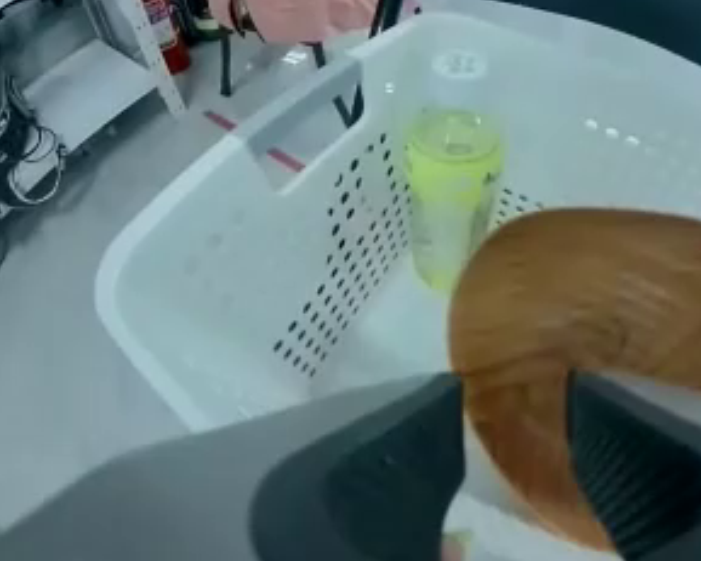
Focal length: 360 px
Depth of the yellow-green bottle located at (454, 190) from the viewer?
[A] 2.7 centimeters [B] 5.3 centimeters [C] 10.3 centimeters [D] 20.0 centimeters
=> D
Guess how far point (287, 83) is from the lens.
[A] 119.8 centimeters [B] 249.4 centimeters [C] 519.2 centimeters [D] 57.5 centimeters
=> A
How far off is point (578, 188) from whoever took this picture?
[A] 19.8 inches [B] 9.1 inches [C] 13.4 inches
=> B
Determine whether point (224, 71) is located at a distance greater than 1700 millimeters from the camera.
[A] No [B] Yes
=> A
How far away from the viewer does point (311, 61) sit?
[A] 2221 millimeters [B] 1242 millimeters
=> B
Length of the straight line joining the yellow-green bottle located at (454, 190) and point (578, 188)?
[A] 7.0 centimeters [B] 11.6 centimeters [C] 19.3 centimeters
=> B
